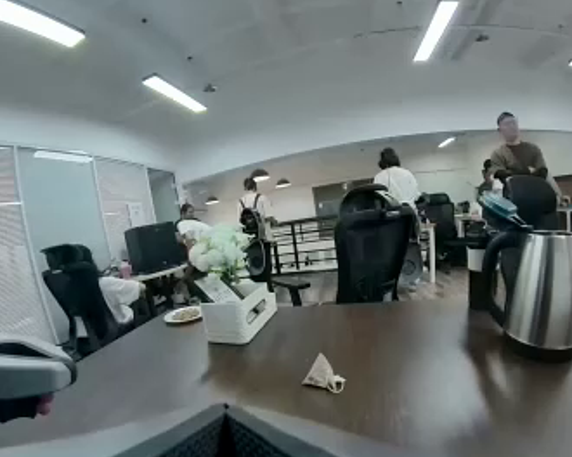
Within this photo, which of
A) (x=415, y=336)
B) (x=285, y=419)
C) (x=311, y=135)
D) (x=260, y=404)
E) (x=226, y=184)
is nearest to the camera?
(x=285, y=419)

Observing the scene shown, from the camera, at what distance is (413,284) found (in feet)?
10.727

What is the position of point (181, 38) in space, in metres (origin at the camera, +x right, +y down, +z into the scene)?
(-1.293, -2.685, 3.155)

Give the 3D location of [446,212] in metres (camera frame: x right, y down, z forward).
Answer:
(2.437, -0.313, 3.886)

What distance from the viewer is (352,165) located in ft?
17.193

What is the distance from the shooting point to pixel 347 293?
3.618 ft

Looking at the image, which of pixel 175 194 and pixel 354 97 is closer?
pixel 354 97

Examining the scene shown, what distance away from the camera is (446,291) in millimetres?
2883

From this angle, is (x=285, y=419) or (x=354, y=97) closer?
(x=285, y=419)

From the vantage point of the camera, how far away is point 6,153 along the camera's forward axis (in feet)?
5.895

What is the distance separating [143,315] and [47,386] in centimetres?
208.0

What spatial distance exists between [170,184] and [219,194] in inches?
39.60

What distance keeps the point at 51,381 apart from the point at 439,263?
483.6cm

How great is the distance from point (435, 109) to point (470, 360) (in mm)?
4933

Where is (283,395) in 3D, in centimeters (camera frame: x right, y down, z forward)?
(0.5, 26.1, 36.2)

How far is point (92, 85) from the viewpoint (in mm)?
3055

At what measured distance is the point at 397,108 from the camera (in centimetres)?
429.6

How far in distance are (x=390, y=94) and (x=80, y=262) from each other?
4889 millimetres

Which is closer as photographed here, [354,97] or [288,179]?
[354,97]

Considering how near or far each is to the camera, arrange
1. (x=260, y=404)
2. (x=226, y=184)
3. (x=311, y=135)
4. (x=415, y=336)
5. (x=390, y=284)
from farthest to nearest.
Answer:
(x=226, y=184) > (x=311, y=135) > (x=390, y=284) > (x=415, y=336) > (x=260, y=404)

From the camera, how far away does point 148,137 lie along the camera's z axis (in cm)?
428.8

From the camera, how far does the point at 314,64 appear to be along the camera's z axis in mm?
4310

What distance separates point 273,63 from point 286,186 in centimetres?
230.9
